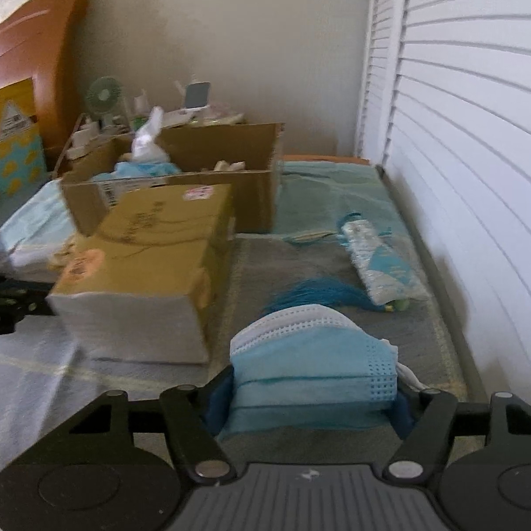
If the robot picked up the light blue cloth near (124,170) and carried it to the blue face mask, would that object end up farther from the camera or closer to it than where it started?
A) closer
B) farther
A
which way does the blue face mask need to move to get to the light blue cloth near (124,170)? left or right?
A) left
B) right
A
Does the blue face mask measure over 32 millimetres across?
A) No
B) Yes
B
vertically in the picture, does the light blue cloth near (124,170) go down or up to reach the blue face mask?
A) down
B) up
A
